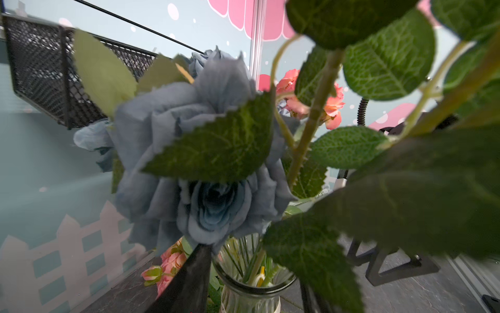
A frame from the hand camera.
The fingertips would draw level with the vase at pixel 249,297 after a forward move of 24 millimeters.
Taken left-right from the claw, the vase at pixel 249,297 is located 3 millimeters left.
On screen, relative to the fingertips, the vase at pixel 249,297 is lower.
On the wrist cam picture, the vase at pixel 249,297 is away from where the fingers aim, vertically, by 94 millimeters down.
